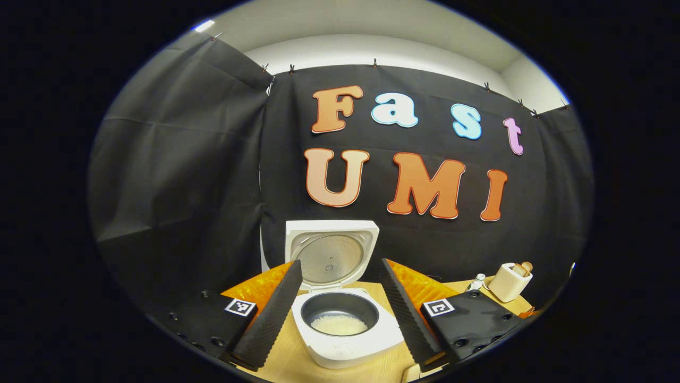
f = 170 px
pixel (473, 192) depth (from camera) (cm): 61.7
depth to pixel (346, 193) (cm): 81.5
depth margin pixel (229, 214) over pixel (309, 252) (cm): 33.3
